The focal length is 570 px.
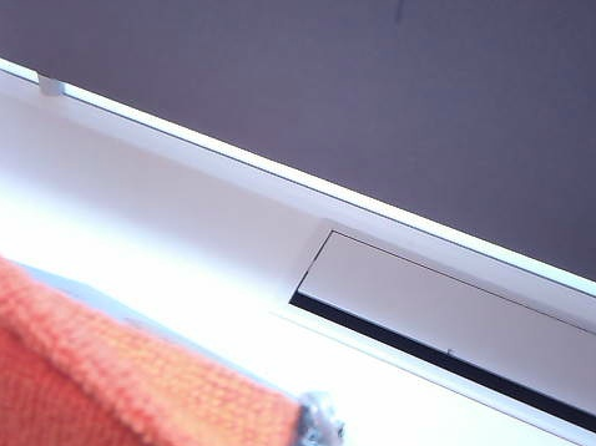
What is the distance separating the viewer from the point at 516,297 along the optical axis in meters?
0.456

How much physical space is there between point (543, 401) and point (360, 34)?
289 millimetres

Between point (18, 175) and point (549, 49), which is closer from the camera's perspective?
point (549, 49)

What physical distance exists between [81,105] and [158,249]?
21.5 cm

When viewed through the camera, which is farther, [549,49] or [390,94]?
[390,94]

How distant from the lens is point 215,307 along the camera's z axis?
16.02 inches

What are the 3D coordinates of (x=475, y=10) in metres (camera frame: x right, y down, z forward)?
(0.118, -0.142, 0.365)

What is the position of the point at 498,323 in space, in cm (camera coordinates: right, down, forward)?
(15.4, 7.8, 43.2)

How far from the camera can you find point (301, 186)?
0.525 m

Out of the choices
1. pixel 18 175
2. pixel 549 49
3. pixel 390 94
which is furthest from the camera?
pixel 18 175

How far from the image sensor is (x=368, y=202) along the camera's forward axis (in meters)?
0.507

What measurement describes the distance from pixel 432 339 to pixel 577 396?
107mm

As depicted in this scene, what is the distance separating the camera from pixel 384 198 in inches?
19.11

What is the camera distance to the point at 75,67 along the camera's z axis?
533 mm

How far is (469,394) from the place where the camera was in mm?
381

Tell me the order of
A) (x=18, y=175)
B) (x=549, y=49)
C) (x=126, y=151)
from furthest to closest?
(x=126, y=151) > (x=18, y=175) > (x=549, y=49)

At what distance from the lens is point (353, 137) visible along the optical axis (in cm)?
46.1

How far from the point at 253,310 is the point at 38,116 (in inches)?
11.66

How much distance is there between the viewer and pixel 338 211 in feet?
1.658

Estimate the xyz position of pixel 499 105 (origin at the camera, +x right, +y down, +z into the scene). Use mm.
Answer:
(145, -85, 397)

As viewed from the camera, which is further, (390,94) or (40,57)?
(40,57)

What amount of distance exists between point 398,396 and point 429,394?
0.88 inches

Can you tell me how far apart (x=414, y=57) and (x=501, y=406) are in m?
0.249
